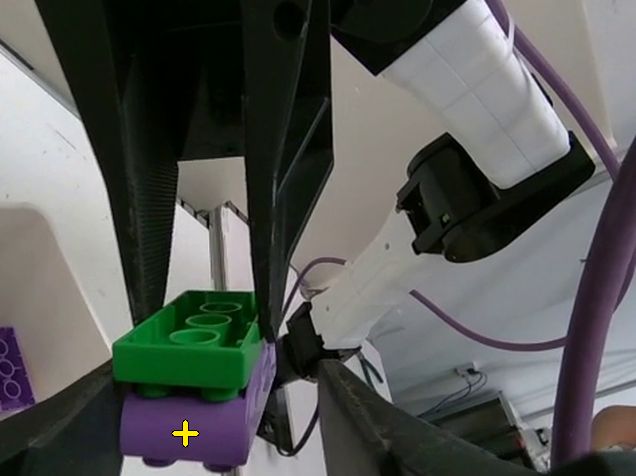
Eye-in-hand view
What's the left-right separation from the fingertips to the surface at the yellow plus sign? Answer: 0.008 m to the left
